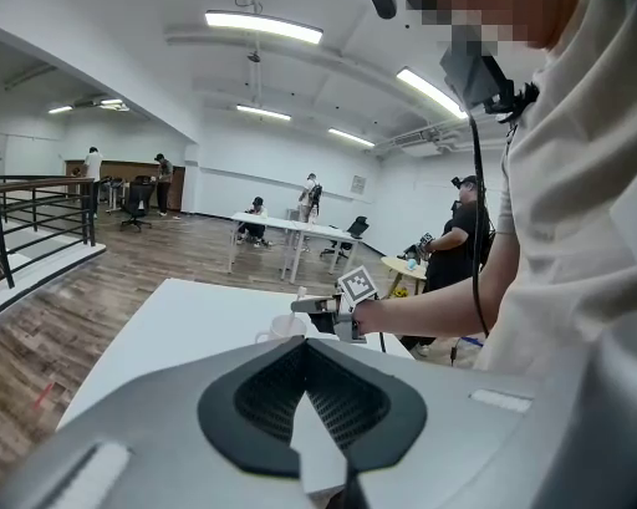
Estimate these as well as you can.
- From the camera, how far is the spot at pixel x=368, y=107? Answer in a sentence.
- Its depth is about 3.34 metres.
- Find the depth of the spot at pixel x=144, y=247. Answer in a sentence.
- Its depth is about 2.17 metres.
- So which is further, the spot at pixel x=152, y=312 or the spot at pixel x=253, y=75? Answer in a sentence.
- I think the spot at pixel x=253, y=75.
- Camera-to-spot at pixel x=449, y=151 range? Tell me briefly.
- Estimated at 3.32 metres.
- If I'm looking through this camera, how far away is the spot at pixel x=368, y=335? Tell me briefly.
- 0.60 metres or so.
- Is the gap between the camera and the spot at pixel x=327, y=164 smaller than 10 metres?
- Yes.
